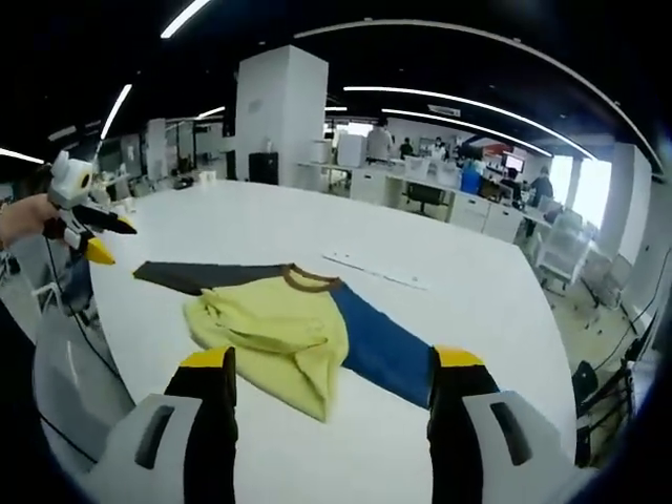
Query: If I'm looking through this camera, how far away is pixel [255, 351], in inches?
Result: The depth is 12.8 in.
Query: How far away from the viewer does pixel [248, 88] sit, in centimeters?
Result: About 250.8 cm.
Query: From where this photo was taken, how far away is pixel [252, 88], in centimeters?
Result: Close to 248.1 cm.
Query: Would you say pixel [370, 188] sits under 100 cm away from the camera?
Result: no
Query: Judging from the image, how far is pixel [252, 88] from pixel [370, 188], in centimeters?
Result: Around 234.6 cm.
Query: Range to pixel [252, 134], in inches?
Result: Looks like 109.9 in.
